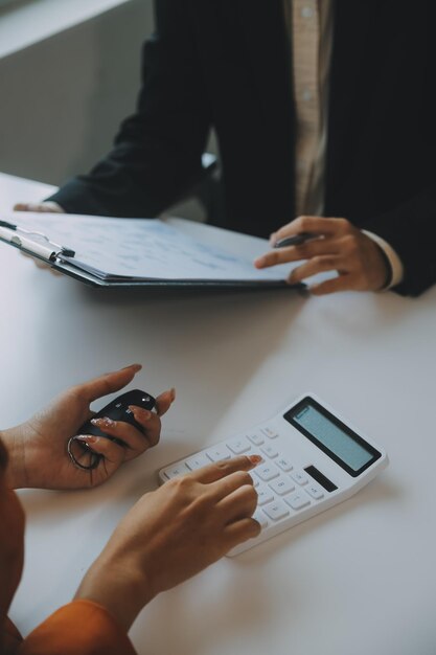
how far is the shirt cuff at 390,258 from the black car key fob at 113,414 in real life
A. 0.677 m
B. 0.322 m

B. 0.322 m

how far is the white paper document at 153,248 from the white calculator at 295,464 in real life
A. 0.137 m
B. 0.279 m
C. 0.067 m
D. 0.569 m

B. 0.279 m

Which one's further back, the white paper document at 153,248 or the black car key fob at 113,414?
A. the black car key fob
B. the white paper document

B. the white paper document

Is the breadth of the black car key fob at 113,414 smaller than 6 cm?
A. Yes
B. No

A. Yes

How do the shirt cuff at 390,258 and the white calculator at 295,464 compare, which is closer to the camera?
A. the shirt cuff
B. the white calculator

B. the white calculator

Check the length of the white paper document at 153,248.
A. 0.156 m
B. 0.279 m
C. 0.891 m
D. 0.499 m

B. 0.279 m

